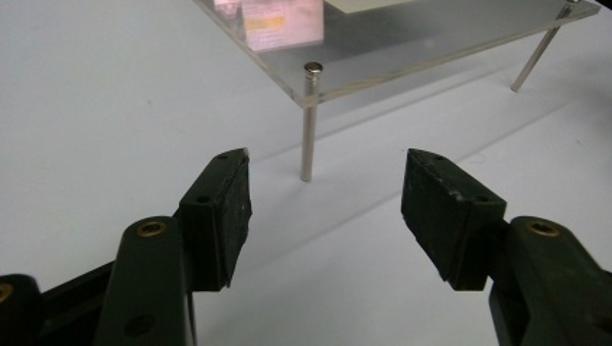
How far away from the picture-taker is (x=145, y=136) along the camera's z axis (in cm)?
17.8

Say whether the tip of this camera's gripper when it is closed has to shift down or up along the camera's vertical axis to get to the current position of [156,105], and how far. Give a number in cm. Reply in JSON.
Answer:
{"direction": "up", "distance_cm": 3.7}

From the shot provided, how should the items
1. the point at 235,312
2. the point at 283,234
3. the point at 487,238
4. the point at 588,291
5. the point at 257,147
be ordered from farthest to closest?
the point at 257,147, the point at 283,234, the point at 235,312, the point at 487,238, the point at 588,291

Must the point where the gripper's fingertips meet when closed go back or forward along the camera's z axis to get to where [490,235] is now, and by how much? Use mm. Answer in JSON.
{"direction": "back", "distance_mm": 33}

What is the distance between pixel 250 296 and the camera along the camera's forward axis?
0.14 m

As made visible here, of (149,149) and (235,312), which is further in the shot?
(149,149)

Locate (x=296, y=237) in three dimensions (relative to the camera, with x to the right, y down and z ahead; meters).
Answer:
(-0.005, 0.032, 0.159)

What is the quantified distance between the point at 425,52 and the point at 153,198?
0.17 meters

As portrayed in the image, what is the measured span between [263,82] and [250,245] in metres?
0.12

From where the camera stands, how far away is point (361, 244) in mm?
163

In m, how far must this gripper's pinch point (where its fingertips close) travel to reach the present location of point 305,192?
0.07

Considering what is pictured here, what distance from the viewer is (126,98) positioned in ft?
0.62

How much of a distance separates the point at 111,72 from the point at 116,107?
31 millimetres

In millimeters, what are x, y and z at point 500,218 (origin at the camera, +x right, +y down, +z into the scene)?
(46, 11, 74)

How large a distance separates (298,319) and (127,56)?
198mm

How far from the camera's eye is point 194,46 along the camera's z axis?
227 millimetres

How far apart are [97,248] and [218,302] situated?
0.198 ft

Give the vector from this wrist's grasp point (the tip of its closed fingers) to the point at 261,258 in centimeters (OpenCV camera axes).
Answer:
(-2.6, 4.6, 4.3)

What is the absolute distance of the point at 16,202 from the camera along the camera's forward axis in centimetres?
14.6

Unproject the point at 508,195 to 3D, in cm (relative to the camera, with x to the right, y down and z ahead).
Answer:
(13.0, 1.4, 20.0)

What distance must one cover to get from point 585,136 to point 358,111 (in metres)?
0.19

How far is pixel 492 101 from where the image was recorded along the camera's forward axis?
0.25m

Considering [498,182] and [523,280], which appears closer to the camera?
[523,280]

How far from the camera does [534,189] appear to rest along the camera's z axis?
20.7cm

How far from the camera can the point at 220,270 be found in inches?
2.98

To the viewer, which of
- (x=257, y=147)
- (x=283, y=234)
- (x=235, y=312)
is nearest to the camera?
(x=235, y=312)

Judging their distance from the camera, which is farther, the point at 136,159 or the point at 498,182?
the point at 498,182
